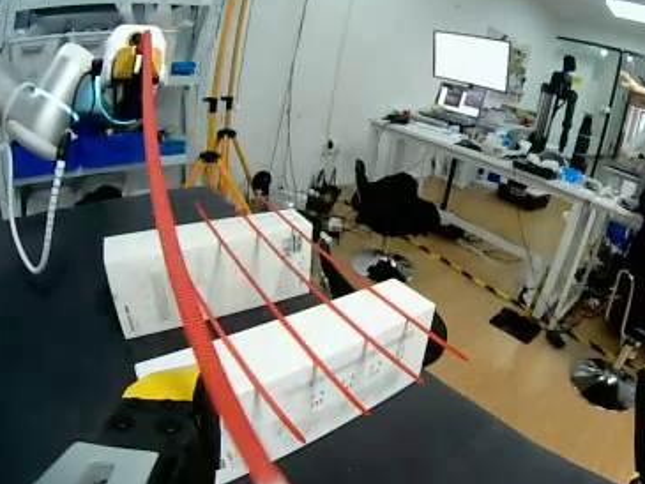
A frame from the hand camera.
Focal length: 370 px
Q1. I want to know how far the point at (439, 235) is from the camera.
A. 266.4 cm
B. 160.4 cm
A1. A

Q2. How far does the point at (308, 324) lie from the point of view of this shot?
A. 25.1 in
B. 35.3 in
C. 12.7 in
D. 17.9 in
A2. C

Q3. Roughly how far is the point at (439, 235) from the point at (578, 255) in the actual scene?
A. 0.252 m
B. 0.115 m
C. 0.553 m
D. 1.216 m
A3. D

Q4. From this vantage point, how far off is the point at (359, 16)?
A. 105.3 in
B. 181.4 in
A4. A

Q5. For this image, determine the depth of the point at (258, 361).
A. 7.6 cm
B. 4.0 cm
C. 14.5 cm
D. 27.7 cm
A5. D

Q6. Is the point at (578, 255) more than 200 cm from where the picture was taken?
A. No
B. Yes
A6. A

